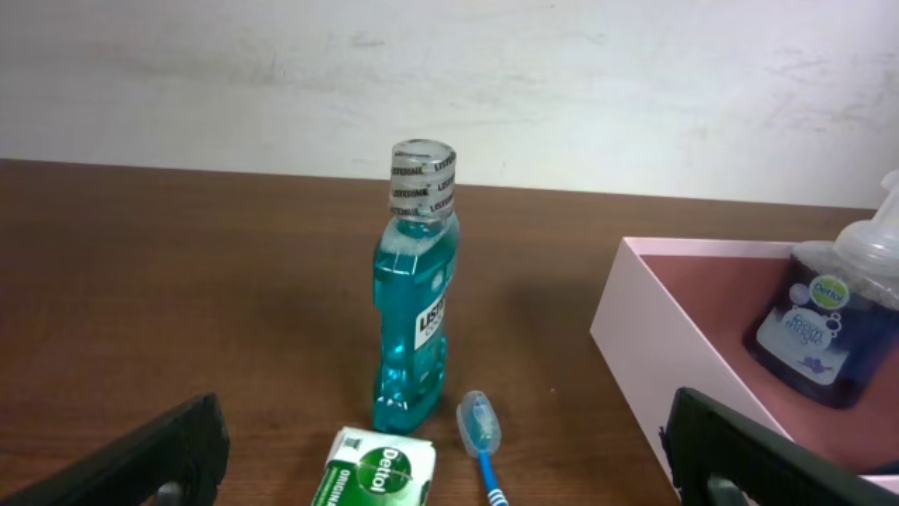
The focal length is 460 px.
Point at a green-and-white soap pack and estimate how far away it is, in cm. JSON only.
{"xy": [379, 468], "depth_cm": 22.9}
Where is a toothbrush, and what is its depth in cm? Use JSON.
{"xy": [475, 416], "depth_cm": 27.7}
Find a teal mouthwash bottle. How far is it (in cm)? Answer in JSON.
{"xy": [419, 239], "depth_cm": 22.4}
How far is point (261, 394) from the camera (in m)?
0.300
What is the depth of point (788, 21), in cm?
55.2
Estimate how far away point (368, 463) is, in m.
0.232
